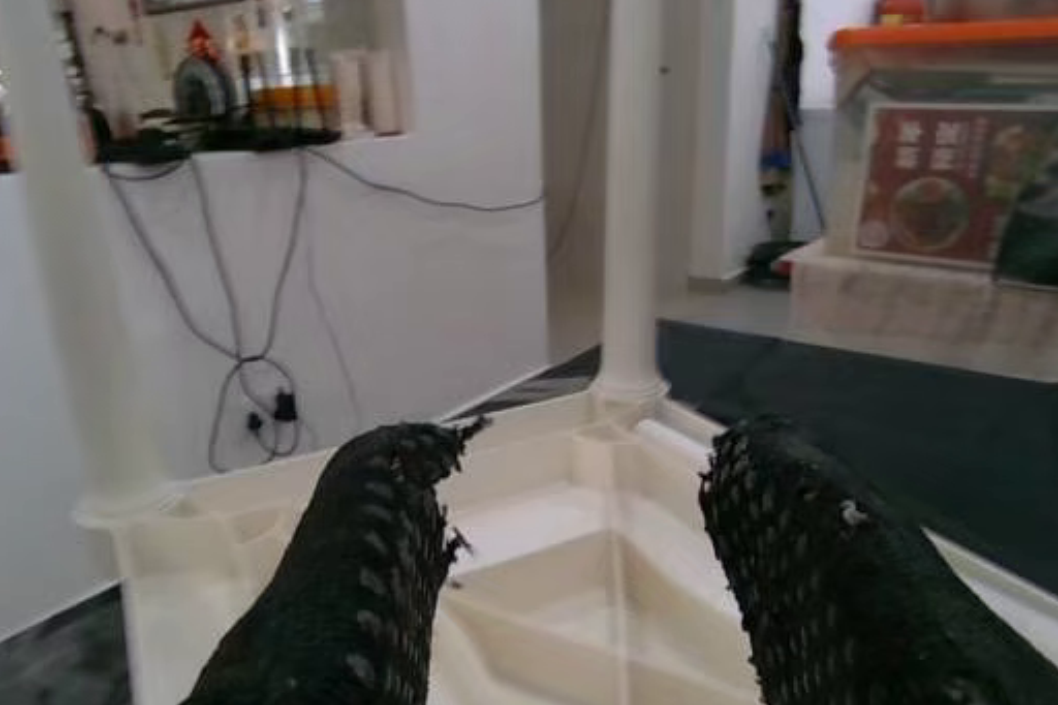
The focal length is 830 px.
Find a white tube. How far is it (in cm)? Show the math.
Pixel: (67, 226)
Edge pixels: (29, 219), (99, 205)
Size in the image = sqrt((99 - 29)^2 + (219 - 205)^2) = 71 px
True size ≈ 3.4 cm
Distance from the camera = focal length * true size / size in the image = 830 * 3.4 / 71 = 39.7 cm
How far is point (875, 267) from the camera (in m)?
1.008
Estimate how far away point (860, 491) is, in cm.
7.9
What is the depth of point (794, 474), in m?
0.083
